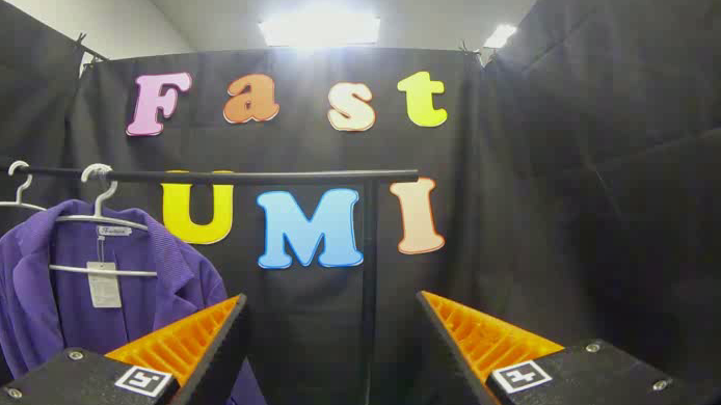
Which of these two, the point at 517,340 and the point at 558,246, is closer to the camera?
the point at 517,340

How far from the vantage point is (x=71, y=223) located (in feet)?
1.171

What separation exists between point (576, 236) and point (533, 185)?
0.860 ft

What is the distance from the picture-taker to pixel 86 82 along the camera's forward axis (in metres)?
1.018

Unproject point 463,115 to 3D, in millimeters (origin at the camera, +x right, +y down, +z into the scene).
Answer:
(420, -378, 1246)

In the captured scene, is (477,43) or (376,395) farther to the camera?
(477,43)

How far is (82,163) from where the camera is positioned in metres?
0.994

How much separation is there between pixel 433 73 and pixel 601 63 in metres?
0.850

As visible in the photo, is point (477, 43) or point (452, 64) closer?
point (452, 64)

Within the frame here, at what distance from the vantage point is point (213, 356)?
4.15 inches

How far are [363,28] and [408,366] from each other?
10.501 feet

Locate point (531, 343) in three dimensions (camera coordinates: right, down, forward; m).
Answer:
(0.064, 0.063, 0.103)

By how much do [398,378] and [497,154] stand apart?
0.977 meters

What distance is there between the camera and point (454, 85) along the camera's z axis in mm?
1272

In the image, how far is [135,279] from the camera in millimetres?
426

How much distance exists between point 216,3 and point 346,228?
2684 mm

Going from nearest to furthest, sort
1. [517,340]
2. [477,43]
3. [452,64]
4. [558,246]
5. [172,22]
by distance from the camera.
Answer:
1. [517,340]
2. [558,246]
3. [452,64]
4. [172,22]
5. [477,43]

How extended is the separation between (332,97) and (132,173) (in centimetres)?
95.3

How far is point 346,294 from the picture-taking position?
42.99 inches

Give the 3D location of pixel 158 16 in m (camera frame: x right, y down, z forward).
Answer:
(-1.832, -1.838, 2.145)

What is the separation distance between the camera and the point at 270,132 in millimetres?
1175

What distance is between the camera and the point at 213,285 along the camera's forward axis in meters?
0.512

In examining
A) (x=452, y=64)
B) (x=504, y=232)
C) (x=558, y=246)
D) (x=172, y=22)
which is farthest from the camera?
(x=172, y=22)
